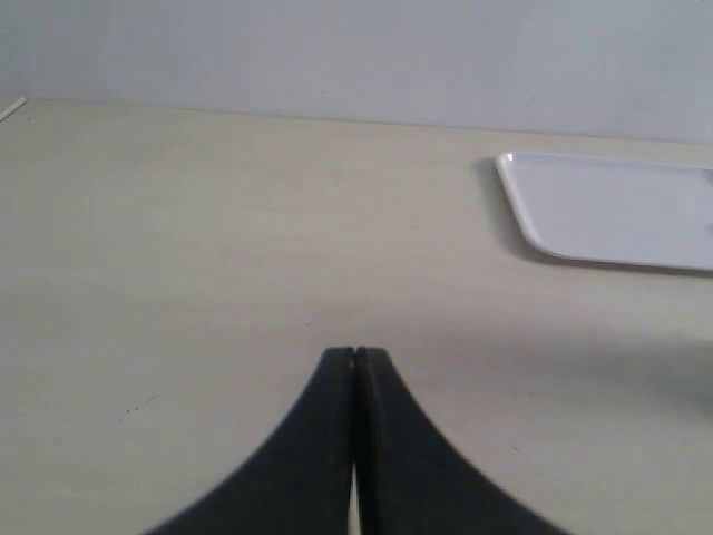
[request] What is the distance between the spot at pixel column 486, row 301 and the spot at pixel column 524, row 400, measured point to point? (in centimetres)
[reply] 9.1
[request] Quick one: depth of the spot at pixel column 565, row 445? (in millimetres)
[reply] 317
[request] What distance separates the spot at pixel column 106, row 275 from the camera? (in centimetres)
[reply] 40.8
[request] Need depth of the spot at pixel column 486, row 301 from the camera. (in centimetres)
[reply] 41.5
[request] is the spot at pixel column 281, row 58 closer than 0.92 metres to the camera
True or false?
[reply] true
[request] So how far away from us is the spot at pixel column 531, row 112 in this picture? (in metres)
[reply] 0.685
